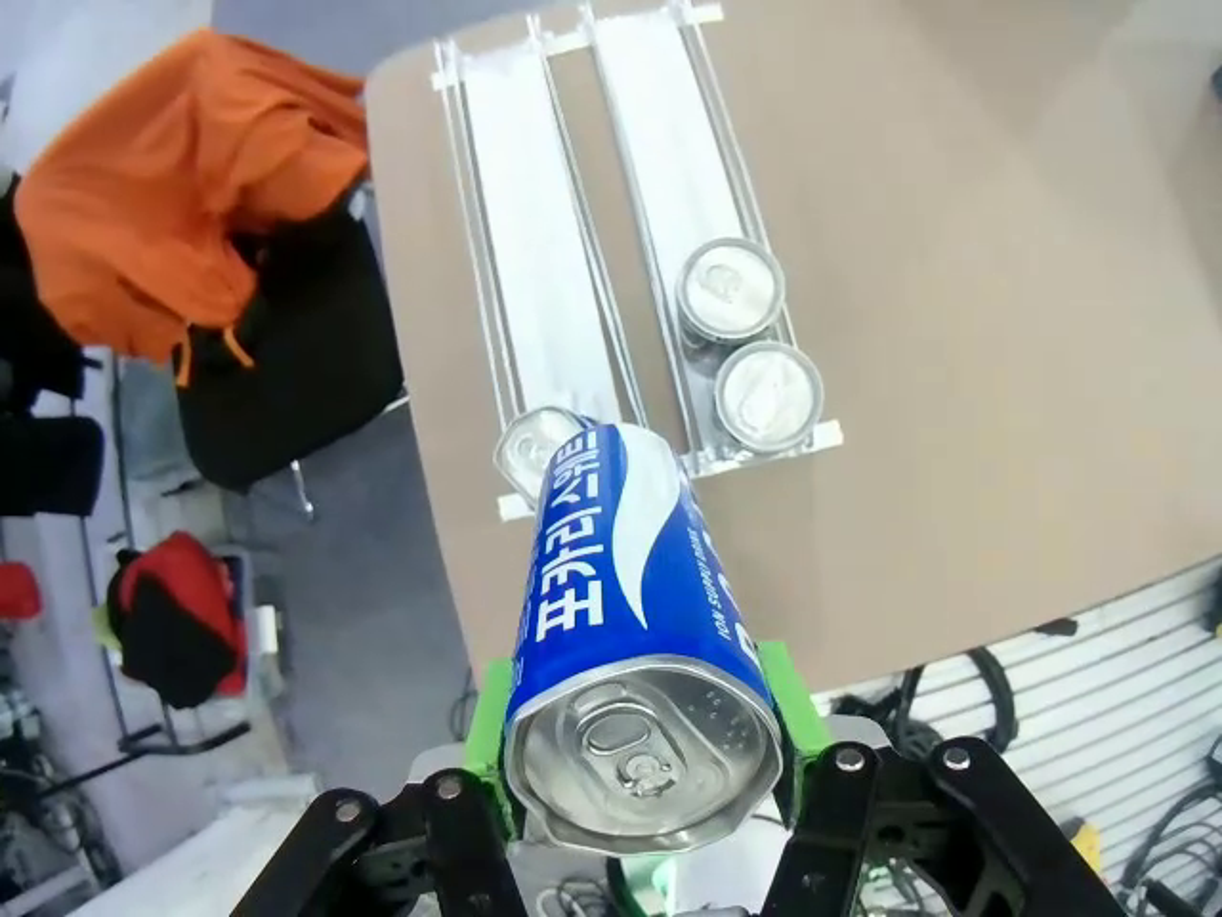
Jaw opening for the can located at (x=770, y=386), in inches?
2.1 inches.
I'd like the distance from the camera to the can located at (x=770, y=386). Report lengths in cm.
33.6 centimetres.
